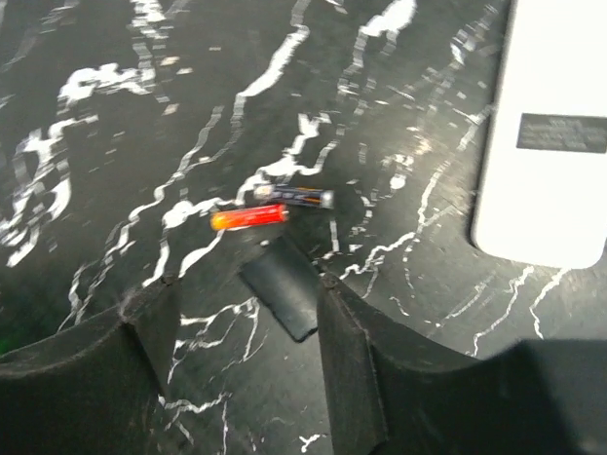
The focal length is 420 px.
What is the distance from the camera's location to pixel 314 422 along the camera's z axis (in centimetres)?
25.4

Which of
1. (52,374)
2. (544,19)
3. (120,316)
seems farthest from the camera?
(544,19)

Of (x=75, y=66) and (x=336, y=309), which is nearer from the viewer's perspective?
(x=336, y=309)

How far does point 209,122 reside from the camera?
0.246 metres

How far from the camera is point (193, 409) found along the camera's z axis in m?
0.269

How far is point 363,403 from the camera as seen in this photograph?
3.04 inches

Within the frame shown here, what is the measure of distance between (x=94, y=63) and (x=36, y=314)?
0.585 ft

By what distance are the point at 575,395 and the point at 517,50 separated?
205mm

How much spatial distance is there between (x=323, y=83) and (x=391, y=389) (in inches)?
7.79

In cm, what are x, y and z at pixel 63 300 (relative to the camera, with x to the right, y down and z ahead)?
(-16.7, 5.1, 28.0)

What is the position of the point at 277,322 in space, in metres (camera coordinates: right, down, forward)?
(-0.016, 0.057, 0.252)

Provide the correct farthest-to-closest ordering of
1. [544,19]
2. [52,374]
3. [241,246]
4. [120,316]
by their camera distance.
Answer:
[241,246], [544,19], [120,316], [52,374]

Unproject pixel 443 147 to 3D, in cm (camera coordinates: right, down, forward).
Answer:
(7.2, -4.1, 22.4)

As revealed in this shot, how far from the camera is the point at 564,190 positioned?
7.88 inches

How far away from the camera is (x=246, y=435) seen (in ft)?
0.863

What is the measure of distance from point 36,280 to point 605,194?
0.338 metres

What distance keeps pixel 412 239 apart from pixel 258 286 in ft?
0.302

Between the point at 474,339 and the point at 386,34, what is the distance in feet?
0.548

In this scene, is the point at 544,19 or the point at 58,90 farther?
the point at 58,90

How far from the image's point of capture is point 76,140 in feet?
0.868

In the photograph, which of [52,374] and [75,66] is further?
[75,66]

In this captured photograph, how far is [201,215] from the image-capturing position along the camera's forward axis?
25.4cm

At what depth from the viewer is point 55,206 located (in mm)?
273
